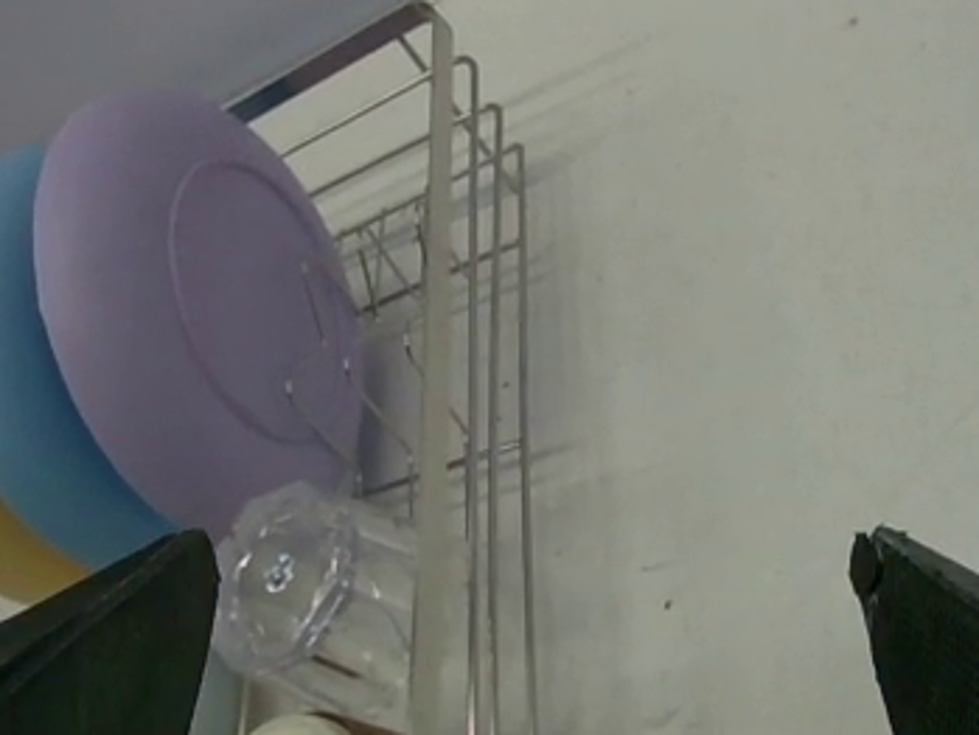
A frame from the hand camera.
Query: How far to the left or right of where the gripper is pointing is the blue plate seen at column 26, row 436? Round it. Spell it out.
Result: Nineteen centimetres to the left.
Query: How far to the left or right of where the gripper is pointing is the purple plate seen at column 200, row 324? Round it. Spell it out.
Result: Thirteen centimetres to the left.
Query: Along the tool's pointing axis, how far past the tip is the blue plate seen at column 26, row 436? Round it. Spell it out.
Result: Sixteen centimetres.
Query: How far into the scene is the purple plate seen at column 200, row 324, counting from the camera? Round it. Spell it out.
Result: Forty-one centimetres.
